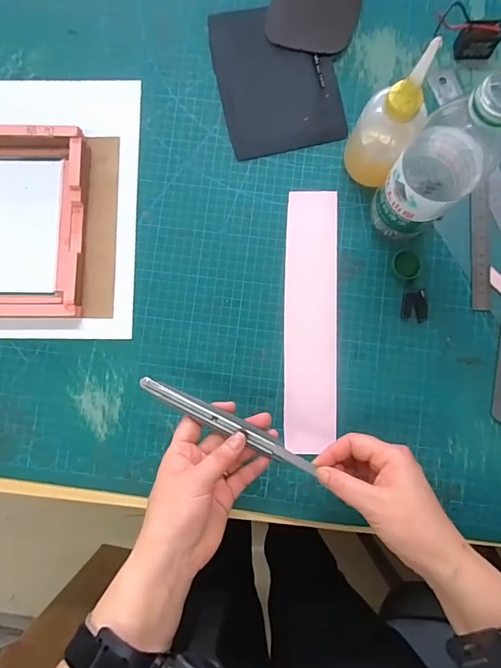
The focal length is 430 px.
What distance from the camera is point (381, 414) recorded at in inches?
17.53

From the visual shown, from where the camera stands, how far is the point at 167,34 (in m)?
0.48

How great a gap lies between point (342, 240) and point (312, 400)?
0.17 meters

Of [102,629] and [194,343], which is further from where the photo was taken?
[194,343]

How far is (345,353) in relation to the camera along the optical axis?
0.45m

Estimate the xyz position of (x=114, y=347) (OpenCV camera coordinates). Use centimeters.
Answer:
(-14.6, 1.3, 46.5)

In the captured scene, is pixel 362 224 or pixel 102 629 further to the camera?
pixel 362 224

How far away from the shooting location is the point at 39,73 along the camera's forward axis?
0.49m

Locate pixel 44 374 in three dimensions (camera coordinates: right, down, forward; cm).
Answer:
(-22.0, 4.3, 46.7)

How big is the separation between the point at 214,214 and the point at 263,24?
0.23 meters

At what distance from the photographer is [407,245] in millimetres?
453

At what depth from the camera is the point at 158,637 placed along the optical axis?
0.30 m

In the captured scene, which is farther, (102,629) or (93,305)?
(93,305)

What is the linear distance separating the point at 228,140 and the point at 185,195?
0.08 metres

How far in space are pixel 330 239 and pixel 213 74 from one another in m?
0.23

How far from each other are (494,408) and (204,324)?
316 mm

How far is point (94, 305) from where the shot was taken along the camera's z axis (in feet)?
1.53

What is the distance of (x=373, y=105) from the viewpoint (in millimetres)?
371

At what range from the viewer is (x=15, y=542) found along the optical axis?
133.6 centimetres

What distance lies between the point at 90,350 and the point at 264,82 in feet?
1.16

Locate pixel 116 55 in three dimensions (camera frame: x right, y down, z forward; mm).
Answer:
(-155, -322, 484)
